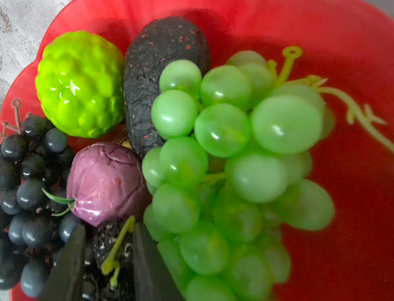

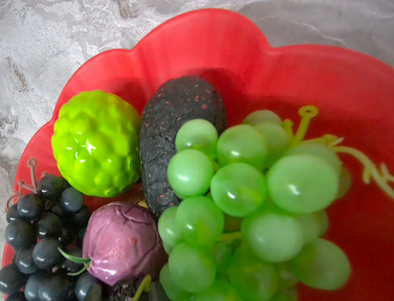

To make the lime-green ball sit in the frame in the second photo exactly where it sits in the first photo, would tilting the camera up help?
no
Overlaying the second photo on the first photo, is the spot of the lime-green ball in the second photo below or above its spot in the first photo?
below
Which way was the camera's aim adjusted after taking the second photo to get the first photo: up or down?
down
